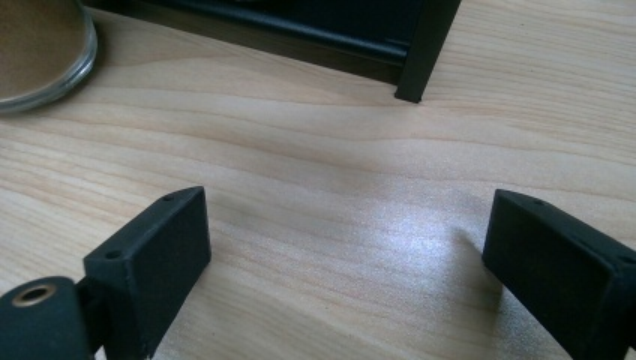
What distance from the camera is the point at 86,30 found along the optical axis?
0.092 m

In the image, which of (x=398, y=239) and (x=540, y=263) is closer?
(x=540, y=263)

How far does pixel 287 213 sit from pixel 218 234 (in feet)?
0.055

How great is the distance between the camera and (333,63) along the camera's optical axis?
3.80 inches

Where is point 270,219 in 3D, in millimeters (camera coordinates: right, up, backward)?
(-11, -9, -77)

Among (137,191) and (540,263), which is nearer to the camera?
(540,263)

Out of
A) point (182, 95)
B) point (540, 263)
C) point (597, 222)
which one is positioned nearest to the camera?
point (540, 263)

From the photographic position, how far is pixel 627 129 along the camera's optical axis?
0.083m

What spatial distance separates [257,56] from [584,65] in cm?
9.5

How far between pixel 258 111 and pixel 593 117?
0.089 m

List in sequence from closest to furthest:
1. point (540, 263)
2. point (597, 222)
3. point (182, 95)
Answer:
point (540, 263) → point (597, 222) → point (182, 95)

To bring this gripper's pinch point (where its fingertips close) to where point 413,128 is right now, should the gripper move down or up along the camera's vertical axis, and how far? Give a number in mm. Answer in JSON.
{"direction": "up", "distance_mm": 20}

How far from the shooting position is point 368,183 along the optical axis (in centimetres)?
8.0

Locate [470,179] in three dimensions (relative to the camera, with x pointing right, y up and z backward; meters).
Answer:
(0.037, 0.000, -0.079)

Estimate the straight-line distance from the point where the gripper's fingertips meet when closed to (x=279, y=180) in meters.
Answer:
0.036

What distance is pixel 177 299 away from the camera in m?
0.053

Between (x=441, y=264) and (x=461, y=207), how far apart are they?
0.048ft

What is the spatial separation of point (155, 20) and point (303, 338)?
0.361 ft

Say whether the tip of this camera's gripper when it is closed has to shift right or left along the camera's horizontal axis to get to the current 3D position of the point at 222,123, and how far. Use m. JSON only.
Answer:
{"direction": "left", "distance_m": 0.035}

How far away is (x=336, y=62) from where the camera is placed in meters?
0.097

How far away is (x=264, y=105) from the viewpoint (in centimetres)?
9.1

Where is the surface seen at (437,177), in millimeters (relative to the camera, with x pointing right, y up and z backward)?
(29, 1, -79)

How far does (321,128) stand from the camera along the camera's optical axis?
3.44 inches

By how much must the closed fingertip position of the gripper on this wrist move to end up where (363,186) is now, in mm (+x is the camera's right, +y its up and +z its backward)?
(2, 5, 33)

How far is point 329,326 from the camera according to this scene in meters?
0.067

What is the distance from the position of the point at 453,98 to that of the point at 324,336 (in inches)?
2.72

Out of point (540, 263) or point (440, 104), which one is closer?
point (540, 263)
